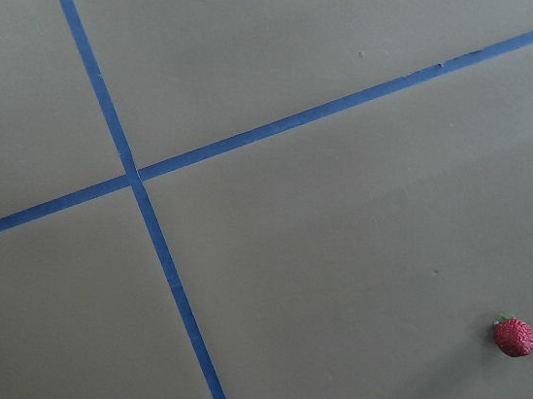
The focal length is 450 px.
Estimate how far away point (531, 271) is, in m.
0.384
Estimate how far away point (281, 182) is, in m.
0.368
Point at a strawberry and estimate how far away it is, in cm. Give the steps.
Location: (515, 336)
Endpoints: (505, 352), (521, 321)
Apparent size = sqrt((521 - 505)^2 + (352 - 321)^2) = 35 px
Real size ≈ 2.8 cm
Distance = focal length * real size / apparent size = 450 * 2.8 / 35 = 36.0 cm
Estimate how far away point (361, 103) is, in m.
0.369
